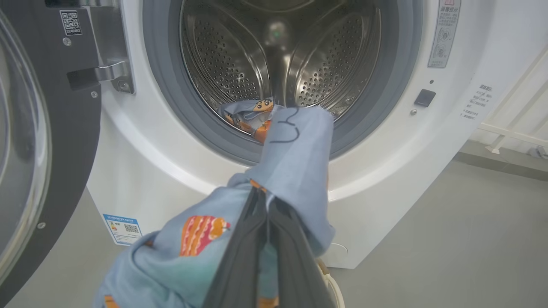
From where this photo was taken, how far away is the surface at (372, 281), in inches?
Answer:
around 20.0 in
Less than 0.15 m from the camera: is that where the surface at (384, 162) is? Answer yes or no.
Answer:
no
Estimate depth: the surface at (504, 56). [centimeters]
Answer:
around 22.9 cm
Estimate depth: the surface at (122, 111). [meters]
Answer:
around 0.274 m
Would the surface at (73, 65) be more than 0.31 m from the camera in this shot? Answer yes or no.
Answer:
no
